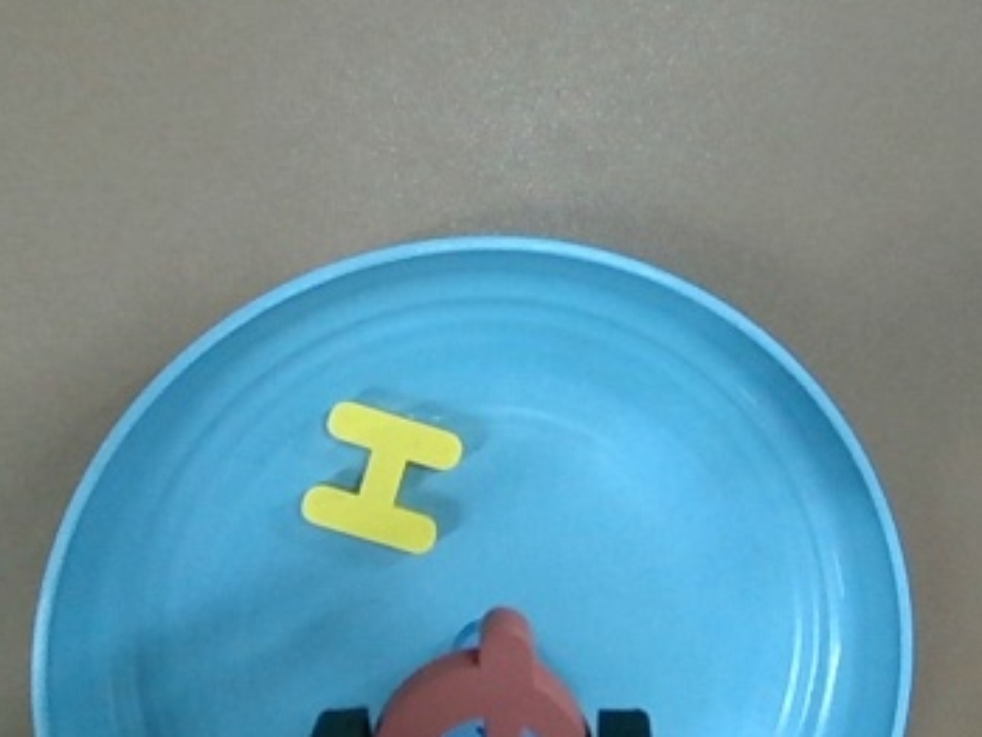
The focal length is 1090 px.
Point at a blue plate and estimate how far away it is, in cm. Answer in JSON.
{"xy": [657, 490], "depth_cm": 26.5}
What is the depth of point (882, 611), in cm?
25.7
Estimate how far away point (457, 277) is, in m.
0.24
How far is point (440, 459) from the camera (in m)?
0.25
